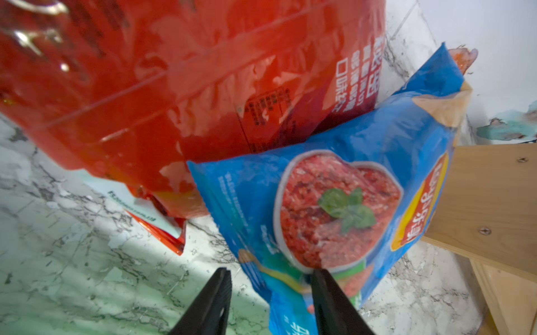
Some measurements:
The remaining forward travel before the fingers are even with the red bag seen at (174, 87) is 11 millimetres.
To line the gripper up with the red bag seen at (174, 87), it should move 35 millimetres left and 83 millimetres up.
